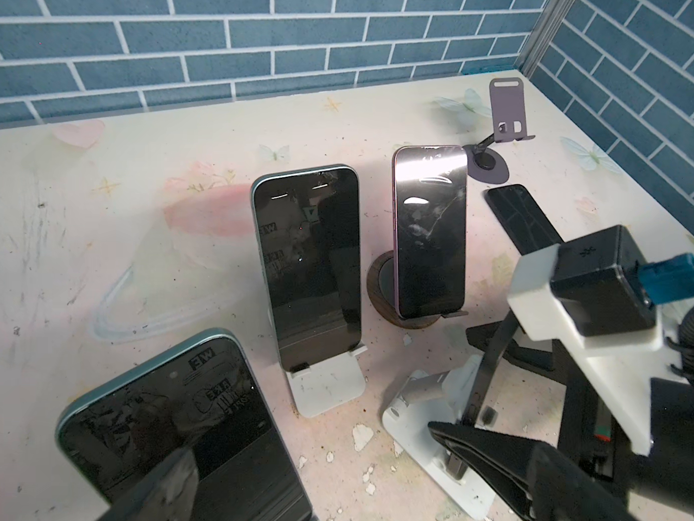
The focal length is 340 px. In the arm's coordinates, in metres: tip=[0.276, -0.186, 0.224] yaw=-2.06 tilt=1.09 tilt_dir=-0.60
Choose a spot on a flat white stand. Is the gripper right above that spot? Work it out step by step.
Flat white stand: at (327, 390)
Spot straight below the gripper: (305, 489)
Error right in the picture: about 0.012 m
Error up in the picture: about 0.069 m
Picture right, in the arm's axes = (cos(yaw), sin(yaw)) = (cos(-2.06), sin(-2.06)) = (-0.470, -0.883)
Picture up, in the arm's axes = (-sin(yaw), cos(yaw)) = (0.883, -0.470)
Move = error right * picture right + error up * picture up = 0.012 * (-0.470, -0.883) + 0.069 * (0.883, -0.470) = (0.055, -0.043) m
Target = tip + move = (0.276, -0.186) + (0.055, -0.043) = (0.331, -0.229) m
Distance to move = sqrt(0.055^2 + (-0.043)^2) = 0.070 m
Lined up (within 0.02 m)? 0.070 >= 0.02, so no
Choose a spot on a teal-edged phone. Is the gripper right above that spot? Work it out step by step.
Teal-edged phone: at (183, 432)
Spot straight below the gripper: (305, 489)
Error right in the picture: about -0.066 m
Error up in the picture: about 0.014 m
Picture right, in the arm's axes = (cos(yaw), sin(yaw)) = (cos(-2.06), sin(-2.06)) = (-0.470, -0.883)
Picture up, in the arm's axes = (-sin(yaw), cos(yaw)) = (0.883, -0.470)
Move = error right * picture right + error up * picture up = -0.066 * (-0.470, -0.883) + 0.014 * (0.883, -0.470) = (0.043, 0.052) m
Target = tip + move = (0.276, -0.186) + (0.043, 0.052) = (0.319, -0.134) m
Distance to move = sqrt(0.043^2 + 0.052^2) = 0.067 m
Lined up (within 0.02 m)? 0.067 >= 0.02, so no
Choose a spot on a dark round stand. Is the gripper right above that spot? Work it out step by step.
Dark round stand: at (383, 290)
Spot straight below the gripper: (305, 489)
Error right in the picture: about 0.065 m
Error up in the picture: about 0.164 m
Picture right, in the arm's axes = (cos(yaw), sin(yaw)) = (cos(-2.06), sin(-2.06)) = (-0.470, -0.883)
Picture up, in the arm's axes = (-sin(yaw), cos(yaw)) = (0.883, -0.470)
Move = error right * picture right + error up * picture up = 0.065 * (-0.470, -0.883) + 0.164 * (0.883, -0.470) = (0.114, -0.134) m
Target = tip + move = (0.276, -0.186) + (0.114, -0.134) = (0.390, -0.320) m
Distance to move = sqrt(0.114^2 + (-0.134)^2) = 0.176 m
Lined up (within 0.02 m)? 0.176 >= 0.02, so no
